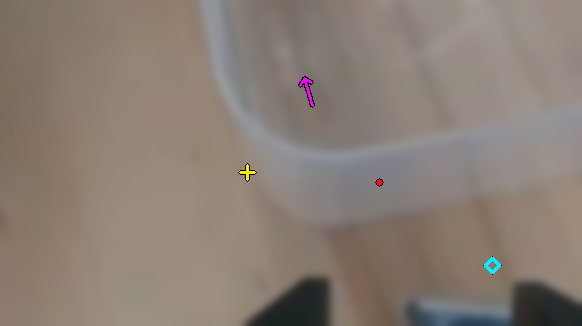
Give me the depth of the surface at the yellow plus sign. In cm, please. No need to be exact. 24 cm
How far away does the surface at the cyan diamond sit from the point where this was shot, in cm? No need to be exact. 23 cm
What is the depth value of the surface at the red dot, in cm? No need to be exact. 22 cm
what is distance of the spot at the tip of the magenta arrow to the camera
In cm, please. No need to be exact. 25 cm
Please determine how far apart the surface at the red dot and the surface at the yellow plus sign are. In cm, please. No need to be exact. 4 cm
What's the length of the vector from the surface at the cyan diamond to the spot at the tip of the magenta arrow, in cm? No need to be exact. 9 cm
